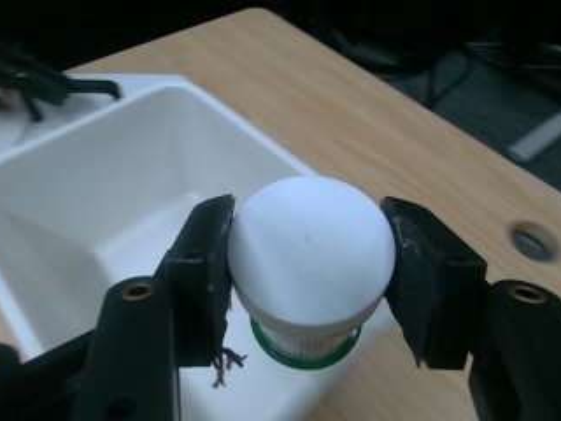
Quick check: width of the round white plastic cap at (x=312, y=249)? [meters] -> approx. 0.04 m
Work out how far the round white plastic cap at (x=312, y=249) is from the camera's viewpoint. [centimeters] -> approx. 8 cm
